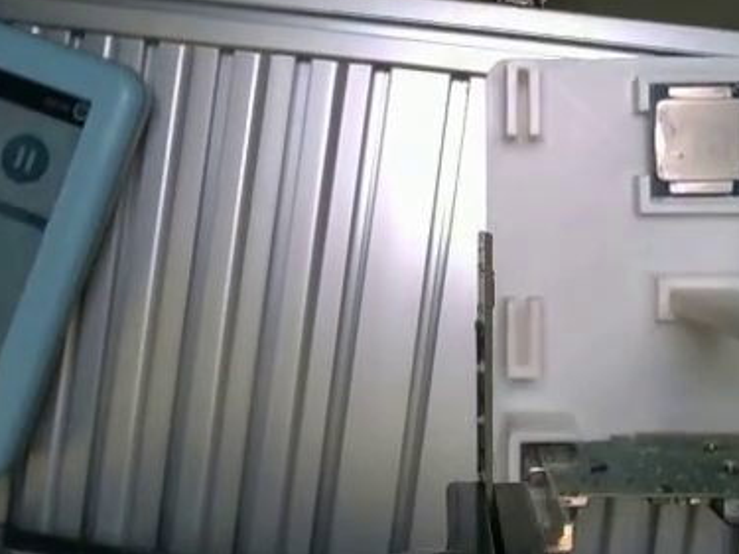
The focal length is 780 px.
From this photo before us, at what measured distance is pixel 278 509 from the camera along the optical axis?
1.307ft

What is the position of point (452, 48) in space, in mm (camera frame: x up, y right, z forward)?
(114, 41, 376)

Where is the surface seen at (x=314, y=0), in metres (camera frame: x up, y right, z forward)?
(0.140, -0.028, 0.386)

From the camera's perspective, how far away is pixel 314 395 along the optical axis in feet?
1.294

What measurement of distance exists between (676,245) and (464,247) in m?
0.101

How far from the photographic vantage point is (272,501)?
0.399m

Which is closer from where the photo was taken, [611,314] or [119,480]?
[611,314]

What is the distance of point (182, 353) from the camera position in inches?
15.91

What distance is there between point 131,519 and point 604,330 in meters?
0.253

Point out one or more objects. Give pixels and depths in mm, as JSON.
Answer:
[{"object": "CPU", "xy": [702, 138], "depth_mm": 340}, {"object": "white holder", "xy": [592, 186], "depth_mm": 361}]

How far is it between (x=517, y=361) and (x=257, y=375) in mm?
131

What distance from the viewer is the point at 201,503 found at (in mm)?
403

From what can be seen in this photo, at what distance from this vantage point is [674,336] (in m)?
0.357

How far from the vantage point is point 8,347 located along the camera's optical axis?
383 mm

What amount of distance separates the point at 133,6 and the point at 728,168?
0.306 metres

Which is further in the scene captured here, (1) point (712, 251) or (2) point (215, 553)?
(2) point (215, 553)

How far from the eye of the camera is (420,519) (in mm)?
389
